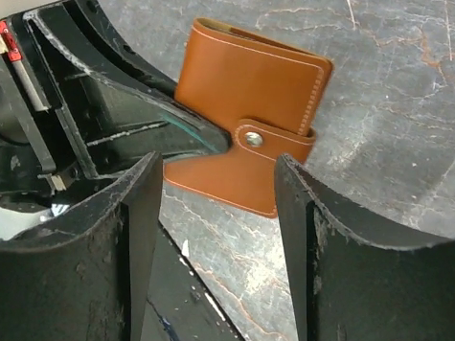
Prompt: Follow the gripper's pointing line: does it get within 0.046 m of the brown card holder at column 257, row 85? Yes or no?
Response: yes

Prompt: The brown card holder — how far ahead of the fingertips along the approach axis?
Response: 0.051 m

